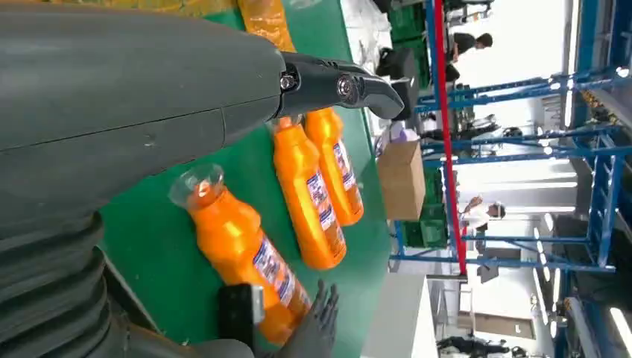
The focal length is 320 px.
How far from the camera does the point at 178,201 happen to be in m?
0.35

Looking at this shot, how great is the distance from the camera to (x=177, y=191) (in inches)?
13.60

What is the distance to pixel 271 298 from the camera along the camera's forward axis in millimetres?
419

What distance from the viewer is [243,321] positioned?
0.38 meters

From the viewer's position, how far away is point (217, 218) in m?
0.35

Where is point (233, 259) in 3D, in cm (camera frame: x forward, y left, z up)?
(37.1, 10.2, -9.1)

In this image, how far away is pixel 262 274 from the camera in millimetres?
404

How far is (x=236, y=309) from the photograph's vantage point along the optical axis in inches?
14.98

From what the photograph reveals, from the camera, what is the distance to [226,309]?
385 millimetres

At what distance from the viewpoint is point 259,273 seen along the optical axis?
40.2 cm
